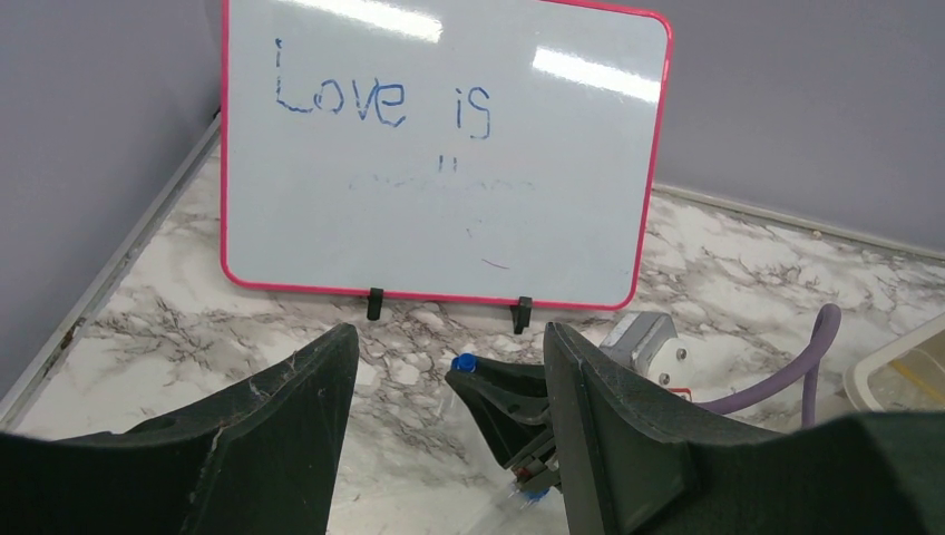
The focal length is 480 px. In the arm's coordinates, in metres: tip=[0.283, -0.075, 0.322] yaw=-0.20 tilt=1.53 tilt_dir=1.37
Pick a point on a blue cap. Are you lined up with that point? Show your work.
Blue cap: pixel (464, 362)
Where the gripper would land if it went straight down: (391, 524)
Error right in the picture: about 0.038 m
Error up in the picture: about 0.092 m
Picture right, in the arm's axes = (cos(yaw), sin(yaw)) = (cos(-0.20), sin(-0.20)) = (0.980, -0.199)
Picture up, in the arm's axes = (-sin(yaw), cos(yaw)) = (0.199, 0.980)
Move = error right * picture right + error up * picture up = 0.038 * (0.980, -0.199) + 0.092 * (0.199, 0.980) = (0.056, 0.083) m
Target = tip + move = (0.283, -0.075) + (0.056, 0.083) = (0.339, 0.008) m
Length of the move = sqrt(0.056^2 + 0.083^2) = 0.100 m
Lined up (within 0.02 m)? 0.100 >= 0.02, so no
